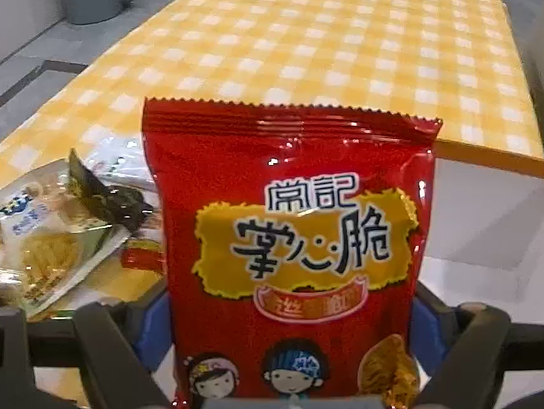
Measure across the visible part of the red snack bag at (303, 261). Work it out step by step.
Real size ≈ 6.1 cm
Opposite edges: (165, 255), (419, 267)
Apparent size = √((419 - 165)² + (267 - 255)²) = 254 px
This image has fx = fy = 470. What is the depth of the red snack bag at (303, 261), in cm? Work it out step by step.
Depth = focal length × real size / apparent size = 470 × 6.1 / 254 = 11.3 cm
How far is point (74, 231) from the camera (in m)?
0.330
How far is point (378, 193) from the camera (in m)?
0.112
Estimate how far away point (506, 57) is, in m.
0.667
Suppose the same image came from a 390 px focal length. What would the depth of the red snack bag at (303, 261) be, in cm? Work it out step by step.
Depth = focal length × real size / apparent size = 390 × 6.1 / 254 = 9.4 cm
